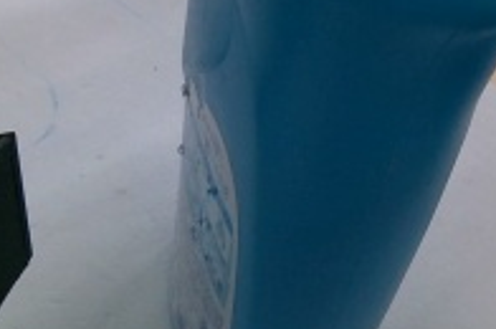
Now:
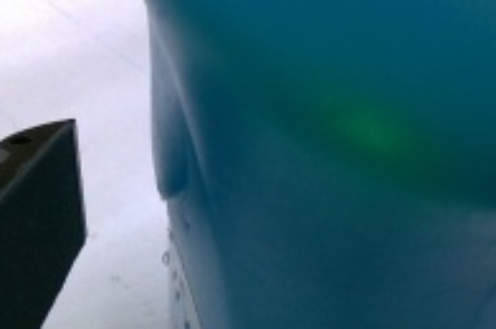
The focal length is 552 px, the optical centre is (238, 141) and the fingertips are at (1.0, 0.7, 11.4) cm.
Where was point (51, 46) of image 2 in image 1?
out of view
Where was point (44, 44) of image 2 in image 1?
out of view
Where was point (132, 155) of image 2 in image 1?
[136, 94]
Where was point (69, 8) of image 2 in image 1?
out of view
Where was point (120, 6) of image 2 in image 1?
out of view
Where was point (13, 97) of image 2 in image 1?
[22, 36]
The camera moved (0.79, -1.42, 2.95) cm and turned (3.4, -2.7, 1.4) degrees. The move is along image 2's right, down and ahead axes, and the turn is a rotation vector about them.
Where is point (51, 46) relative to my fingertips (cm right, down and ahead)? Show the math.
In image 1: out of view, so can't triangulate
Depth by eye ≈ 30.8 cm
Right of the camera = (x - centre x) * depth / focal length = (51 - 238) * 30.8 / 552 = -10.4 cm
Down from the camera = (y - centre y) * depth / focal length = (46 - 141) * 30.8 / 552 = -5.3 cm
Offset = (right, down, depth) - fingertips = (-10.4, -5.3, 30.8) - (1.0, 0.7, 11.4) = (-11.4, -6.0, 19.4) cm
Between the fingers? no
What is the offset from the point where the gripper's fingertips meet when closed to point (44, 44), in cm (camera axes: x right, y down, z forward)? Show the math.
In image 1: out of view, so can't triangulate
Depth by eye ≈ 30.9 cm
Right of the camera = (x - centre x) * depth / focal length = (44 - 238) * 30.9 / 552 = -10.9 cm
Down from the camera = (y - centre y) * depth / focal length = (44 - 141) * 30.9 / 552 = -5.4 cm
Offset = (right, down, depth) - fingertips = (-10.9, -5.4, 30.9) - (1.0, 0.7, 11.4) = (-11.9, -6.1, 19.5) cm
Between the fingers? no
